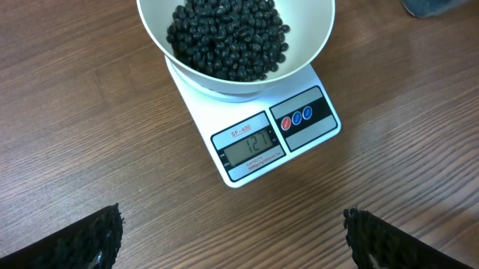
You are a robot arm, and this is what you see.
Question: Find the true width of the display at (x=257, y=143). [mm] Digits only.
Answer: 20

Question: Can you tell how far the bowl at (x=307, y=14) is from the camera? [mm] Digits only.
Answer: 246

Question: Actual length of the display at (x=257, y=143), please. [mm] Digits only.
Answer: 52

